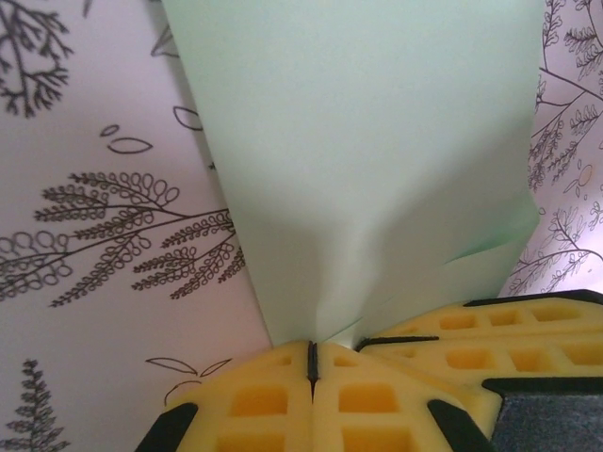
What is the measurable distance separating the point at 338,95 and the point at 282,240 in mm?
32

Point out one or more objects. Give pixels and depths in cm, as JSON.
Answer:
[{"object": "paper sheet", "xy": [358, 141], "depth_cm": 8.0}]

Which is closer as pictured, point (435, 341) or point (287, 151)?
point (287, 151)

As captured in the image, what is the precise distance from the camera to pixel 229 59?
61 mm

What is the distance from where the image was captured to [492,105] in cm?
9.9

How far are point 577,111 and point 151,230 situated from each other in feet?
0.46

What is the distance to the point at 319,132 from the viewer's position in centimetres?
7.4

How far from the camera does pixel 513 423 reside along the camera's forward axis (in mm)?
68

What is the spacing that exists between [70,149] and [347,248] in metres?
0.06

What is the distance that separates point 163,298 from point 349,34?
0.202 feet

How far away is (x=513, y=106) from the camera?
10.4cm

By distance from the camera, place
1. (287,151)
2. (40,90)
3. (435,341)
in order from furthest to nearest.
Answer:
(435,341) > (287,151) > (40,90)

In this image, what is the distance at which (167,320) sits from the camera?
7.1 cm

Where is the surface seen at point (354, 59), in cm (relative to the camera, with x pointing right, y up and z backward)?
(1.0, 3.3, -7.2)

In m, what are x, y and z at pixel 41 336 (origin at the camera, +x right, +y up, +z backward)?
(-0.044, -0.018, -0.060)

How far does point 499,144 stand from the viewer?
0.11 metres

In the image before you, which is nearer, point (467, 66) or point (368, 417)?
point (368, 417)

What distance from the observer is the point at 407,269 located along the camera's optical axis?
0.10m
